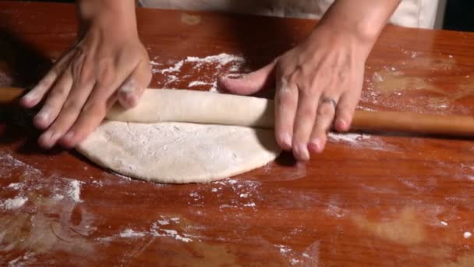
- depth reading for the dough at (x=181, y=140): 97.6 cm
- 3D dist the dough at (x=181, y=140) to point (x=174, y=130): 2.0 cm
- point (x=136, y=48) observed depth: 102.8 cm
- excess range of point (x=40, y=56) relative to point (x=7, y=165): 17.5 cm
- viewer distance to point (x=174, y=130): 99.0 cm
